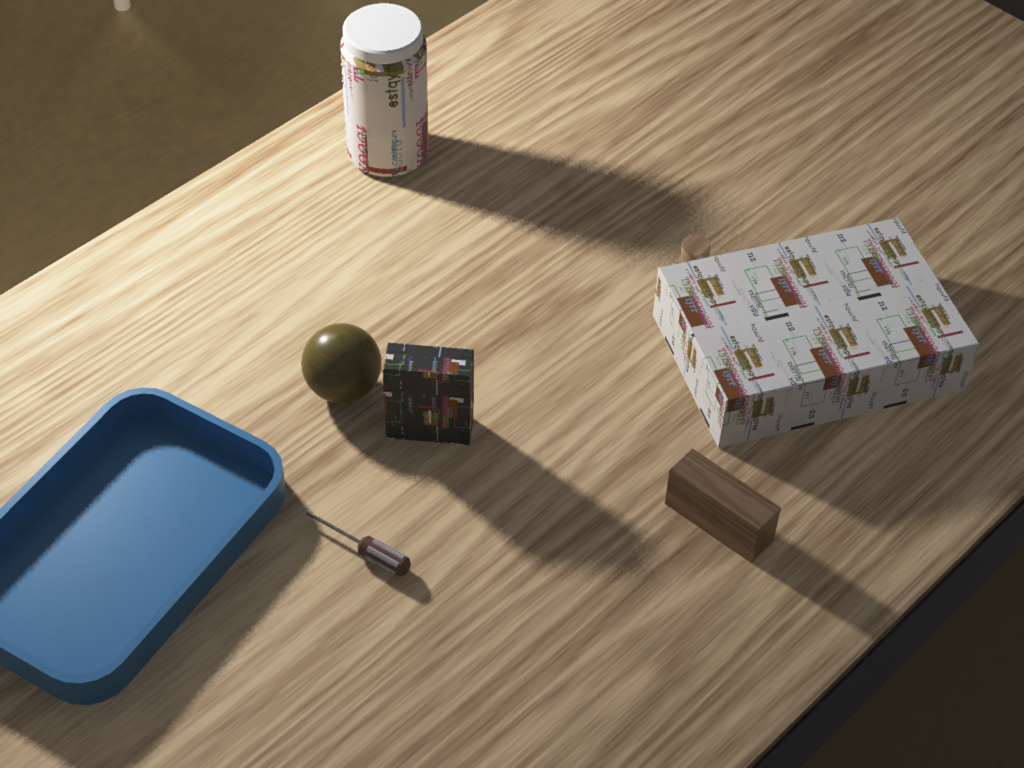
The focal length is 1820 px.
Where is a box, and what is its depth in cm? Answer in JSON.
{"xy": [812, 331], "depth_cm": 150.5}
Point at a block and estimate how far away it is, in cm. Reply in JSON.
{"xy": [722, 505], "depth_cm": 140.4}
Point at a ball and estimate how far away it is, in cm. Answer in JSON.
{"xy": [341, 363], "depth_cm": 147.3}
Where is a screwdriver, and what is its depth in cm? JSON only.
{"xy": [375, 551], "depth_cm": 140.2}
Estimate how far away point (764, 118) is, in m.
1.773
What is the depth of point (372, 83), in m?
1.615
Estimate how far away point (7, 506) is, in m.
1.406
